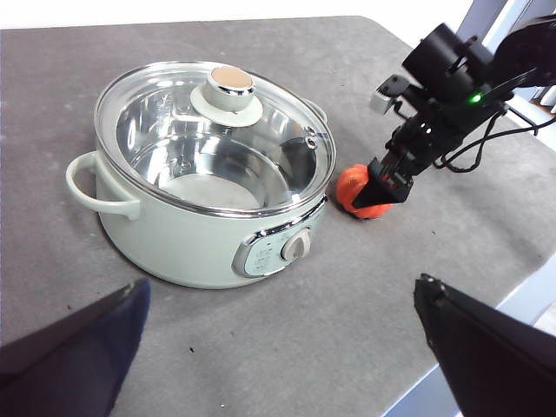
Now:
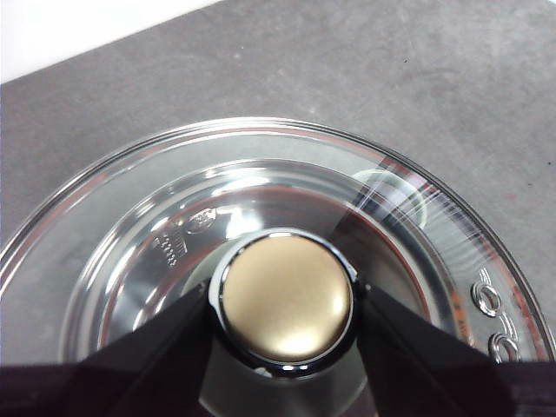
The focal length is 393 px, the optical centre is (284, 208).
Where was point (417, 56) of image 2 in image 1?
[351, 84]
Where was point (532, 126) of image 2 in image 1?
hidden
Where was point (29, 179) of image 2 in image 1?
[54, 84]
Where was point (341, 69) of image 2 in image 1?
[296, 78]
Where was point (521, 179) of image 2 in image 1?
hidden
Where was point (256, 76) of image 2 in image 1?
hidden
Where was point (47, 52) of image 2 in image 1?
[83, 15]
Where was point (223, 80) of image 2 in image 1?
hidden
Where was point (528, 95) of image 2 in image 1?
hidden
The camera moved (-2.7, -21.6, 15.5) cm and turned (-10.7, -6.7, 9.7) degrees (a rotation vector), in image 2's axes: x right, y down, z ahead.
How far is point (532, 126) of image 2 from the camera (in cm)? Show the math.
In image 1: hidden, so can't triangulate
Estimated depth ≈ 54.5 cm
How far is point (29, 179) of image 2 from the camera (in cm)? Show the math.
In image 1: (54, 84)
Lens distortion: small
Corrected for the turn = (54, 84) rotated by (10.7, 6.7, -9.7) degrees = (75, 47)
Parallax in y = 47 - 179 = -132 px
Pixels from centre = 47 - 208 = -161 px
Depth = (focal length · move down - pixels from centre · move ahead) / parallax = (393 · (-21.6) - (-161) · 15.5) / (-132) = (-8488.8 - (-2495.5)) / (-132) = -5993.3 / (-132) = 45.4 cm
